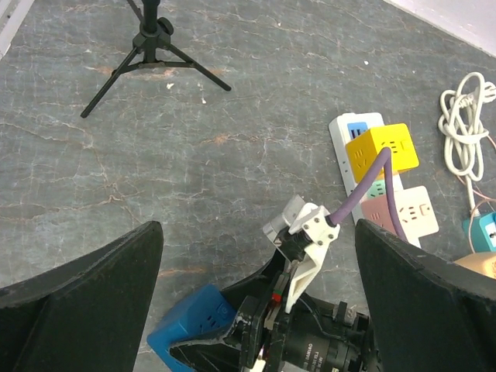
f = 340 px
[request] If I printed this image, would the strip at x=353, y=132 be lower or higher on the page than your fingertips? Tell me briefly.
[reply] The strip at x=353, y=132 is higher in the image.
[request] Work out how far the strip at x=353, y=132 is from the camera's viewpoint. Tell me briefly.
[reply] Depth: 471 millimetres.
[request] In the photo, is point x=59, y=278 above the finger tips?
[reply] No.
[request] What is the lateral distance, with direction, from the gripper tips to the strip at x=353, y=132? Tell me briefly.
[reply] From here, 132 millimetres right.
